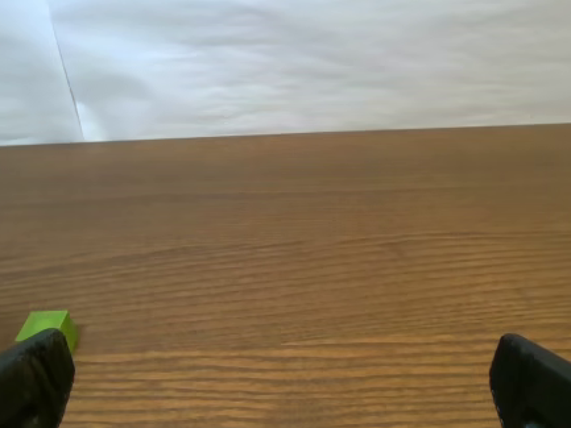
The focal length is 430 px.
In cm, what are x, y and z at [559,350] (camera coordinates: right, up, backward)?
(19.4, -9.7, -30.4)

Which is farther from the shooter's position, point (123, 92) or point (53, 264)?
point (123, 92)

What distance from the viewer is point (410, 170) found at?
53.5 cm

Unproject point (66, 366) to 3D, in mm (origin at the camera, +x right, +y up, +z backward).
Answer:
(-49, -34, -95)

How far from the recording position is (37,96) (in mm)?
586

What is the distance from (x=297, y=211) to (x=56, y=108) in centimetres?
38.7

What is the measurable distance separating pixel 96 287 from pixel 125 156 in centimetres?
26.5

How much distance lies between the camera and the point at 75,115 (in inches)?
23.77

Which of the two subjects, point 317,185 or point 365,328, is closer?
point 365,328

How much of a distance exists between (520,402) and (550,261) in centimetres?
35.4

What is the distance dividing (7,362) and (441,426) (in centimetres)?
25.1

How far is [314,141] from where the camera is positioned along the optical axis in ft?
2.005

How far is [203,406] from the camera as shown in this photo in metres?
0.270

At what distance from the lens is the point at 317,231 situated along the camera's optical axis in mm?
429

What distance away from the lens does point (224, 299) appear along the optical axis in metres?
0.350

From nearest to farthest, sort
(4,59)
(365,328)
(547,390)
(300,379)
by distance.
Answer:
(547,390)
(300,379)
(365,328)
(4,59)

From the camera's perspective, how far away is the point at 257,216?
17.86 inches

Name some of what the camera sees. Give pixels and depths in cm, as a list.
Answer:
- green cube [48, 319]: 30.0 cm
